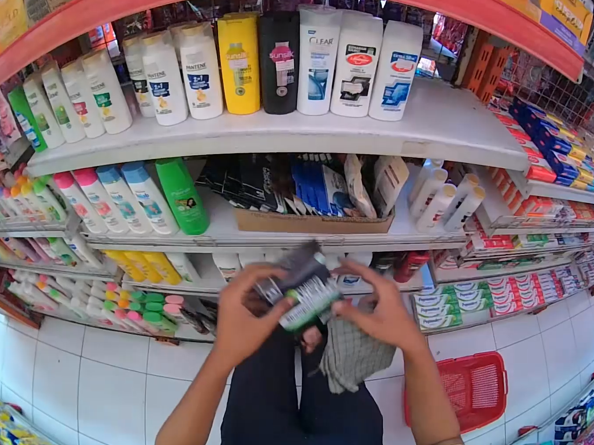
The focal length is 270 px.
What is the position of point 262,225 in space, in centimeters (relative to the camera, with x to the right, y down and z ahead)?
(-6.3, 0.6, 49.1)

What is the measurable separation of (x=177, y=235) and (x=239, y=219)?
0.422ft

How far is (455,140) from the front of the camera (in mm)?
320

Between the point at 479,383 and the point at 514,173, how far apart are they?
92.0 cm

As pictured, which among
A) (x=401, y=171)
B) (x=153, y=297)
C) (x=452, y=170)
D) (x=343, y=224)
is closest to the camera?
(x=401, y=171)

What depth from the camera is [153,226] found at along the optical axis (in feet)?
1.565

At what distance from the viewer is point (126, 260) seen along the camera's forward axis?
0.597 metres

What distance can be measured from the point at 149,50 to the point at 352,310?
404 mm

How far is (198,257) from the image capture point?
2.475 ft

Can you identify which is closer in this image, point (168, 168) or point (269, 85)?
point (269, 85)

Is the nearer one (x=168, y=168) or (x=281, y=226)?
(x=168, y=168)

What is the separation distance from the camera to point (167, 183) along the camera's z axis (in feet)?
1.327

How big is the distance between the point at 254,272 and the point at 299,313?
0.290 ft

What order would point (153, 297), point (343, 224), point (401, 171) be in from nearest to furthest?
point (401, 171) < point (343, 224) < point (153, 297)

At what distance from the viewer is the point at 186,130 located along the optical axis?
308 mm

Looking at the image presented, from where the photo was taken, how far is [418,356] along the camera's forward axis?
305 millimetres

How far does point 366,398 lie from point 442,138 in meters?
0.515

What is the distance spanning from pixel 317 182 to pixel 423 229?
0.803ft

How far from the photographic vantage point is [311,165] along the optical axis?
51.5 cm

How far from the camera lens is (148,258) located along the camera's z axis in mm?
581

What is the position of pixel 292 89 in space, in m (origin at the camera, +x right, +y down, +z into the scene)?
(-0.006, -0.161, 0.299)

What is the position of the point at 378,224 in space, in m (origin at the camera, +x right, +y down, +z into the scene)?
(0.151, 0.004, 0.485)
